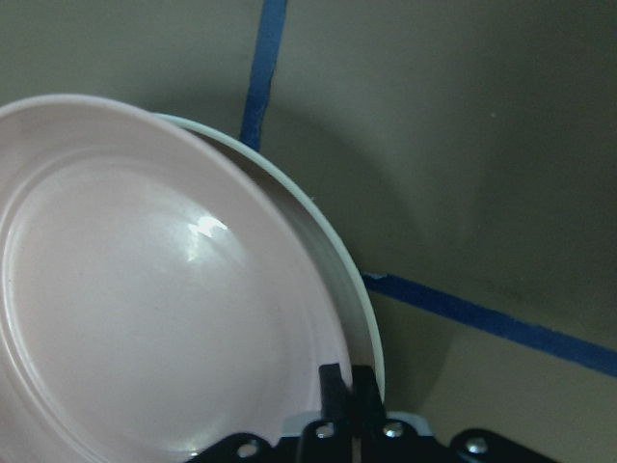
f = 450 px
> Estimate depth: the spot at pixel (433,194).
171mm
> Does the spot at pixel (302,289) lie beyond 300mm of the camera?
no
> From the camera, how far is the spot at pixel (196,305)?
163mm
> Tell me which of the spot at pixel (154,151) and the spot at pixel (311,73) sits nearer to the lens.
the spot at pixel (154,151)
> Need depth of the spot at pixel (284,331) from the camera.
158mm
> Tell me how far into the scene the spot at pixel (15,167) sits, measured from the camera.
166mm
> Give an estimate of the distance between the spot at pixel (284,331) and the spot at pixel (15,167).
117mm
